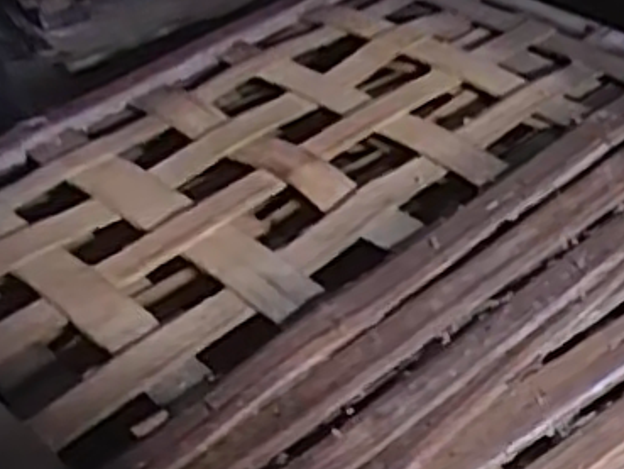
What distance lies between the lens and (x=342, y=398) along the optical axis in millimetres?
538

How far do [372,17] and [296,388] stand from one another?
0.379 meters

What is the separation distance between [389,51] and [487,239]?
217 millimetres

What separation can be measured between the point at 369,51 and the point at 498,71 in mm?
100

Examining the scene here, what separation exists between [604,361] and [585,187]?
11.1cm

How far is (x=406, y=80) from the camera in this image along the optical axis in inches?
29.18

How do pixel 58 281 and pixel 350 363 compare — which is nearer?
pixel 350 363

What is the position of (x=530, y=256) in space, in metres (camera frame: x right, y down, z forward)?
(0.130, 0.013, 0.606)

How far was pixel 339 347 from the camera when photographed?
0.544 meters

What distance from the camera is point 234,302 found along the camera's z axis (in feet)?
1.882

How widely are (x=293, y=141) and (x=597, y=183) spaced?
202 mm

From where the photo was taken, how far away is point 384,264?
22.53 inches

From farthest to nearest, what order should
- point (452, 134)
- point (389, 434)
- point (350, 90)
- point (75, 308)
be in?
point (350, 90) → point (452, 134) → point (75, 308) → point (389, 434)

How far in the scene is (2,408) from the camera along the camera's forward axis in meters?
0.530

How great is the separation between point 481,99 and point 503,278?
165 millimetres

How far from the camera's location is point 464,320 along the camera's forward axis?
22.76 inches

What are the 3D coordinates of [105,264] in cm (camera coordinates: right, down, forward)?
(-11.8, 1.8, 61.2)

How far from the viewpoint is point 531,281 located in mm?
597

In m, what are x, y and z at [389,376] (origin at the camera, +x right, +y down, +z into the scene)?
(0.042, 0.077, 0.554)

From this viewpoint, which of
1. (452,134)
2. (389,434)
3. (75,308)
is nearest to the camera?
(389,434)

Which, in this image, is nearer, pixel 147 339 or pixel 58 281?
pixel 147 339

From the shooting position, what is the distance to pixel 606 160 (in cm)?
64.6

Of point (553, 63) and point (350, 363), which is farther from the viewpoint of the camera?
point (553, 63)
